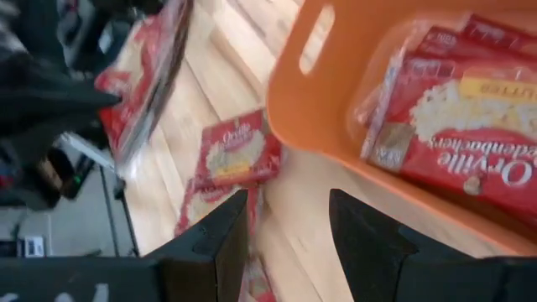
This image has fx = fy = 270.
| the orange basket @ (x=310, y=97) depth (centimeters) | 26.1 |
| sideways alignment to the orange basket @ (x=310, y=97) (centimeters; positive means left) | -3.1 |
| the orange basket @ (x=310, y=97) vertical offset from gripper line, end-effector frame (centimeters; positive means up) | +1.3 |
